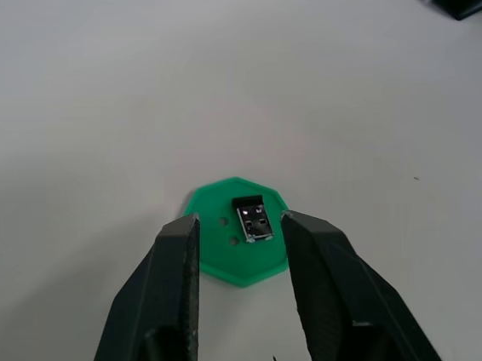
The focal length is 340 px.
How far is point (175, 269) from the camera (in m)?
0.068
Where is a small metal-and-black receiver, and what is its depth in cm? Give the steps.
Location: (251, 219)
Endpoints: (240, 222), (266, 214)
Span in pixels = sqrt((266 - 240)**2 + (222 - 214)**2) = 27 px
Real span ~ 1.2 cm
Depth = focal length * real span / span in pixels = 340 * 1.2 / 27 = 15.1 cm
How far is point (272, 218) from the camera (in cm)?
14.6
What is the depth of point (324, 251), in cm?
7.1
